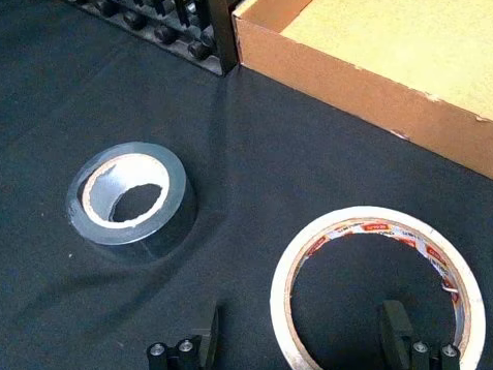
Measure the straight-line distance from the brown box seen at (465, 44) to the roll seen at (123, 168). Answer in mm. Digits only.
232
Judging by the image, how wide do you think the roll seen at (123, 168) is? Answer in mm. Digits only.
64
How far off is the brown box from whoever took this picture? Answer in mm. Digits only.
273
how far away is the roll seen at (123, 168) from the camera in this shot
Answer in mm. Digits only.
213
